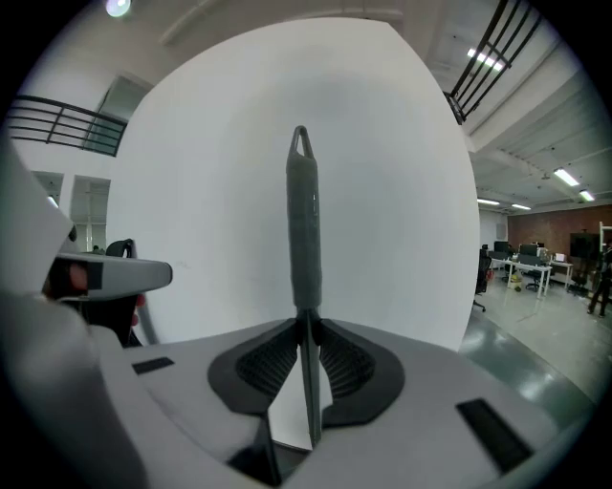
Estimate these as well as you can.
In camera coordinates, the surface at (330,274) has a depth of 27.8 centimetres.
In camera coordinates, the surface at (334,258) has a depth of 27.4 centimetres.
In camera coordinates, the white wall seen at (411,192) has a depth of 23.6 centimetres.
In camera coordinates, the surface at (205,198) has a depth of 34.0 centimetres.
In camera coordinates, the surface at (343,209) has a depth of 26.3 centimetres.
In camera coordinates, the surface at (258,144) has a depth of 29.7 centimetres.
